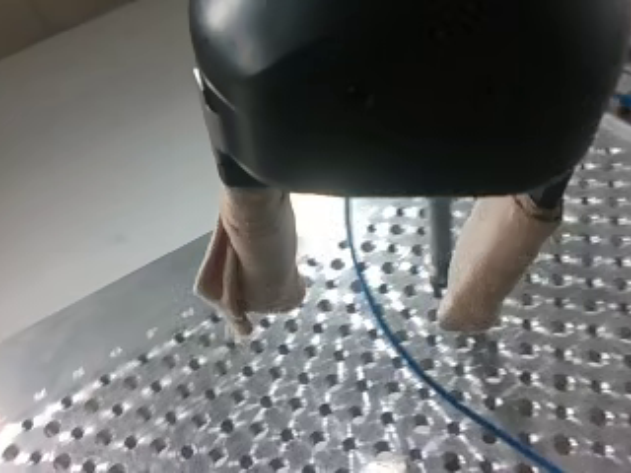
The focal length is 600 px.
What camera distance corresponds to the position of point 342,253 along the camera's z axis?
0.33 metres

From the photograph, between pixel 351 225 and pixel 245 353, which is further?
pixel 351 225

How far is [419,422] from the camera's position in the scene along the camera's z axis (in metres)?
0.25

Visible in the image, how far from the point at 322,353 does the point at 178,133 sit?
1.41 metres

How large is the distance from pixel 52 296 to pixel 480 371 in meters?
1.19

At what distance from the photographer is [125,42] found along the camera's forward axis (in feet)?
6.61

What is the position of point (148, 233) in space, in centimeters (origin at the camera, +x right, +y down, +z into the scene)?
(-37.0, -0.6, 135.4)

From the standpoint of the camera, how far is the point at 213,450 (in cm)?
26.4

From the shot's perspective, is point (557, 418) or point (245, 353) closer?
point (557, 418)

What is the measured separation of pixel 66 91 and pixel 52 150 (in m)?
0.29

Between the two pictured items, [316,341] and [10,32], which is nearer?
[316,341]

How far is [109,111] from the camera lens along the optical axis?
1.74 m

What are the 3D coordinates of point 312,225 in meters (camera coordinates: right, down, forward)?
(-0.002, -0.006, 0.349)

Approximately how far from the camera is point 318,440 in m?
0.26

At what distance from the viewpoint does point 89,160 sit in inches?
62.76

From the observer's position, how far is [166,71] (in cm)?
183.4

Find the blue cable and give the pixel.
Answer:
[393,345]

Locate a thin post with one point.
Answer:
(438, 241)

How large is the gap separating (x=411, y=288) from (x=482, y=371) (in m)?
0.06
